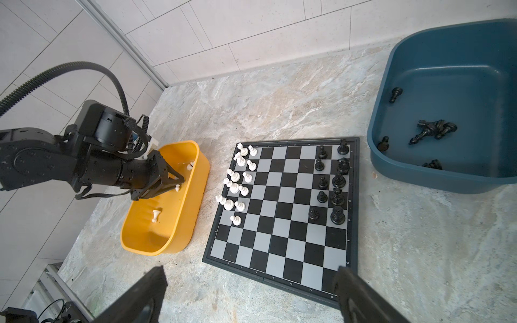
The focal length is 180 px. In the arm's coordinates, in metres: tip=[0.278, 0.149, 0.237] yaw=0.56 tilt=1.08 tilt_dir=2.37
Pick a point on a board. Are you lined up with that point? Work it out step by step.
Board: pixel (282, 249)
Going straight down, the gripper lands at: (308, 288)
Gap right in the picture ≈ -0.031 m
Gap up in the picture ≈ 0.051 m
Picture right, in the arm's axes = (cos(yaw), sin(yaw)) = (cos(0.56), sin(0.56)) = (0.847, 0.531)
Picture up, in the arm's axes = (-sin(yaw), cos(yaw)) = (-0.531, 0.847)
Move = gap right · picture right + gap up · picture up = -0.031 · (0.847, 0.531) + 0.051 · (-0.531, 0.847) = (-0.053, 0.027) m
New position = tip + move = (0.278, 0.149) + (-0.053, 0.027) = (0.225, 0.176) m
Distance to move = √((-0.053)² + 0.027²) = 0.059 m
Lined up (within 0.02 m)? 0.059 ≥ 0.02, so no
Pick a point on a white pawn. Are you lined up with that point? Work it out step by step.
White pawn: pixel (252, 165)
Going straight down, the gripper lands at: (308, 288)
Gap right in the picture ≈ -0.075 m
Gap up in the picture ≈ 0.206 m
Picture right, in the arm's axes = (cos(yaw), sin(yaw)) = (cos(0.56), sin(0.56)) = (0.847, 0.531)
Picture up, in the arm's axes = (-sin(yaw), cos(yaw)) = (-0.531, 0.847)
Move = gap right · picture right + gap up · picture up = -0.075 · (0.847, 0.531) + 0.206 · (-0.531, 0.847) = (-0.173, 0.135) m
New position = tip + move = (0.278, 0.149) + (-0.173, 0.135) = (0.105, 0.284) m
Distance to move = √((-0.173)² + 0.135²) = 0.219 m
Lined up (within 0.02 m)? 0.219 ≥ 0.02, so no
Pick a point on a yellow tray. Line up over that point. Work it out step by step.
Yellow tray: pixel (148, 238)
Going straight down, the gripper lands at: (308, 288)
Gap right in the picture ≈ -0.362 m
Gap up in the picture ≈ 0.108 m
Picture right, in the arm's axes = (cos(yaw), sin(yaw)) = (cos(0.56), sin(0.56)) = (0.847, 0.531)
Picture up, in the arm's axes = (-sin(yaw), cos(yaw)) = (-0.531, 0.847)
Move = gap right · picture right + gap up · picture up = -0.362 · (0.847, 0.531) + 0.108 · (-0.531, 0.847) = (-0.364, -0.101) m
New position = tip + move = (0.278, 0.149) + (-0.364, -0.101) = (-0.086, 0.048) m
Distance to move = √((-0.364)² + (-0.101)²) = 0.378 m
Already lined up (within 0.02 m)? 0.378 ≥ 0.02, so no
